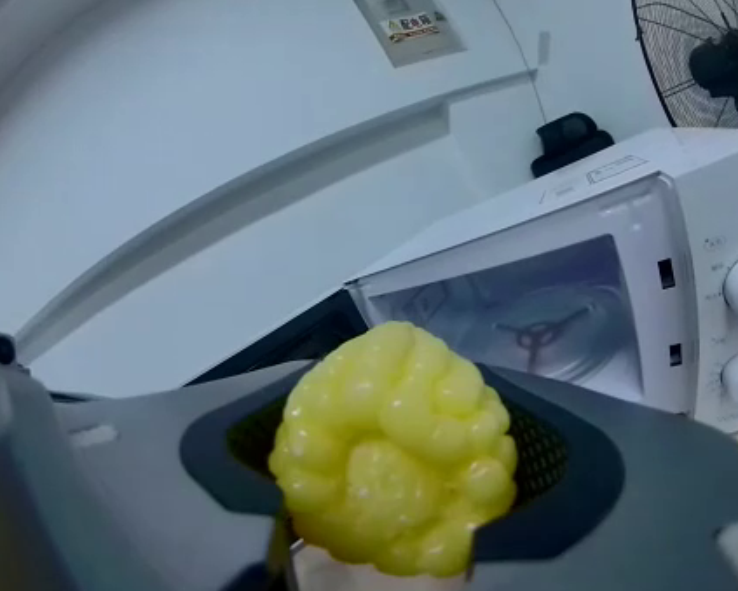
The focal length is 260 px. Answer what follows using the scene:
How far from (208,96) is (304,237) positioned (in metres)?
0.760

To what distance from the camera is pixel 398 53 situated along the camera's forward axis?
0.900 meters

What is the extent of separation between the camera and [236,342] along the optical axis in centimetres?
119.3

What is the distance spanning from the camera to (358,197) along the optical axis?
1.141m

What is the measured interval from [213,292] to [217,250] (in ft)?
0.620

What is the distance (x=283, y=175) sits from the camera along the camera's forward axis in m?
1.083

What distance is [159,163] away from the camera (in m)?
0.880

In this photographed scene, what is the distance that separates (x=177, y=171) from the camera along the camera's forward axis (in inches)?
35.35

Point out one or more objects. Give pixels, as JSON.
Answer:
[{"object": "standing fan", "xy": [724, 47]}]

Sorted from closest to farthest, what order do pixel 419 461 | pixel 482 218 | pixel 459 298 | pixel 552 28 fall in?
pixel 419 461, pixel 482 218, pixel 459 298, pixel 552 28

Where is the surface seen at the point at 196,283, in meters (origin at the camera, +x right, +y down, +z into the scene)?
(-0.792, -0.029, 1.129)

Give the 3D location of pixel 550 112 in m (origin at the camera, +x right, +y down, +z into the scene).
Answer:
(0.996, -0.976, 1.015)

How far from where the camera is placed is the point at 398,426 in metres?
0.074

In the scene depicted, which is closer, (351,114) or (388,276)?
(388,276)

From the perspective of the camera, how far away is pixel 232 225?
1103mm

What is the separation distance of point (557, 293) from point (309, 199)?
1.031 metres

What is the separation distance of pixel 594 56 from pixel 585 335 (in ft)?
4.738

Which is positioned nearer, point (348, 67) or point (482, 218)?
point (482, 218)
